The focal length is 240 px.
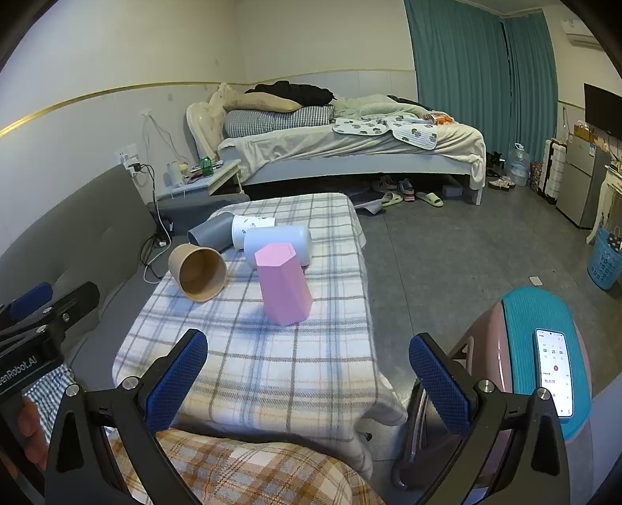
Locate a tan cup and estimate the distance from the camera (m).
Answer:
(199, 273), 0.427 m

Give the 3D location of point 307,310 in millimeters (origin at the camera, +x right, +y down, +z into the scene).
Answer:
(-4, 78, 320)

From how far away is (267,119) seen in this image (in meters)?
1.612

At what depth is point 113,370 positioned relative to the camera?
254 millimetres

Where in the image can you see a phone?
[555,371]

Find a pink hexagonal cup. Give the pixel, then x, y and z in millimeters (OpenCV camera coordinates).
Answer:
(284,287), at (-32, 41, 286)

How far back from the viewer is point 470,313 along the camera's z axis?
0.835 metres

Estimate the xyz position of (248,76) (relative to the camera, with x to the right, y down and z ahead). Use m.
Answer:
(-0.780, -2.225, 2.394)

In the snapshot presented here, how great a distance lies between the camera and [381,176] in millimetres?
1830

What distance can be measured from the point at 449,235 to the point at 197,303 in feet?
4.567

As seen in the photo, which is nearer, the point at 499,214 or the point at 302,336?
the point at 302,336

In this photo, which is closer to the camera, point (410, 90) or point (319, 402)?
point (319, 402)

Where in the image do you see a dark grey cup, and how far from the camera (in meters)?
[209, 232], 0.454 meters

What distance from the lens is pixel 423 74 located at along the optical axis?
2176 mm

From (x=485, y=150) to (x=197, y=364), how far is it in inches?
76.63

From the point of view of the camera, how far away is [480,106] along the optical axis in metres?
2.218

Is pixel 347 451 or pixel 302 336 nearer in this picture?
pixel 347 451

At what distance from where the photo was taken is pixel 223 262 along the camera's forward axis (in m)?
0.382

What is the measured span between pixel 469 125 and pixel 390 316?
10.105ft

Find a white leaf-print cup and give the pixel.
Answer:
[252, 224]

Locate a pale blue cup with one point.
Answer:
[280, 240]

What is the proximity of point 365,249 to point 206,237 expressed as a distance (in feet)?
3.203

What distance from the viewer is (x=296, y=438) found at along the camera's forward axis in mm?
201
